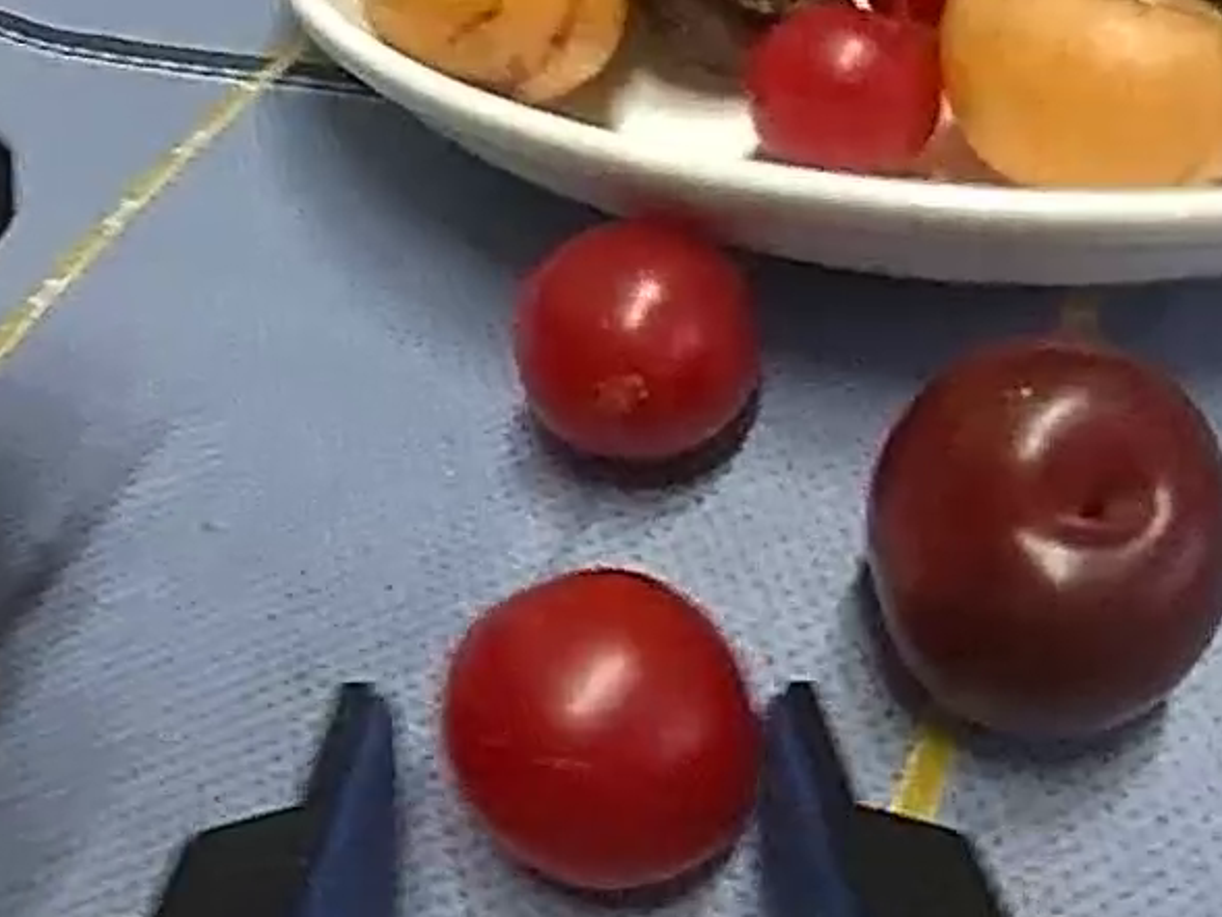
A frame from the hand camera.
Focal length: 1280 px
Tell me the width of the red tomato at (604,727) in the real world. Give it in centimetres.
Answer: Something like 3.0 cm.
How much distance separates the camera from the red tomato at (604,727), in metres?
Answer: It's roughly 0.115 m from the lens.
